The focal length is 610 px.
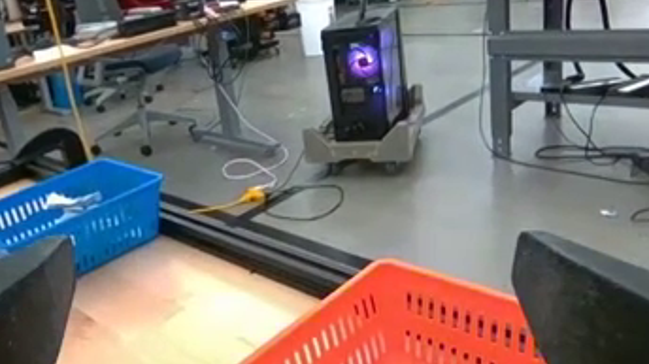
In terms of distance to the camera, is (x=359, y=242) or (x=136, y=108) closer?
(x=359, y=242)

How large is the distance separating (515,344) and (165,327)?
0.750 feet

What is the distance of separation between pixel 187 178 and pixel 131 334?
237.4 centimetres

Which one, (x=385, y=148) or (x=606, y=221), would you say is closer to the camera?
(x=606, y=221)

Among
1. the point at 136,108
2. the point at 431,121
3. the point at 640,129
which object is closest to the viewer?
the point at 640,129

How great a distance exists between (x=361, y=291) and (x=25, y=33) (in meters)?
2.772

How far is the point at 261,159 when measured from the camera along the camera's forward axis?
2859mm

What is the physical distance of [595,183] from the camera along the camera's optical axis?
232.8 cm

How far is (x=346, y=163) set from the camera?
8.822ft

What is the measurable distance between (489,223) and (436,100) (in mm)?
1372

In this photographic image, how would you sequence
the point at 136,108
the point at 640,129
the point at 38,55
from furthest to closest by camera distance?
the point at 136,108, the point at 640,129, the point at 38,55

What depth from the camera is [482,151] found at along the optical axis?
8.814ft

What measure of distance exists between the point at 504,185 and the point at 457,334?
6.910ft

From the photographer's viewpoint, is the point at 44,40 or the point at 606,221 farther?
the point at 44,40

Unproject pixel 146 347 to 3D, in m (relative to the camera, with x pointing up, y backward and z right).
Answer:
(-0.111, -0.401, -0.120)

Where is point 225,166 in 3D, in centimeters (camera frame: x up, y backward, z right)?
(7.2, -283.3, -47.1)

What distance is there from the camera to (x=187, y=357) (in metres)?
0.391

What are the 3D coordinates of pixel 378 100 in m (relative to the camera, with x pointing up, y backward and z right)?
(0.330, -2.515, 0.205)

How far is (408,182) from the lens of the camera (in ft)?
8.136

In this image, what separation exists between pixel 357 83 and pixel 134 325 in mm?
2158

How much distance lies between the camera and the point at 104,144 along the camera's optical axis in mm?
3326

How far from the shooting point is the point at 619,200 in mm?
2201

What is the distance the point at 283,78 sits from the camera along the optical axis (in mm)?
4053
